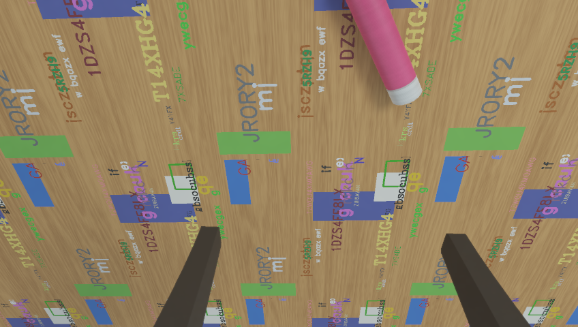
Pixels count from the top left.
Quick one: the marker at x=386, y=49 nearer the lens than the spot at pixel x=18, y=215?

yes

Quick one: the spot at pixel x=227, y=45 nearer the lens than the spot at pixel x=204, y=172?

yes

Quick one: the spot at pixel x=0, y=315 nearer the lens than the spot at pixel x=24, y=236?

no

Where along the depth axis is the spot at pixel x=28, y=297, counting from the camera? Reply in plain English.

Depth: 34 centimetres.

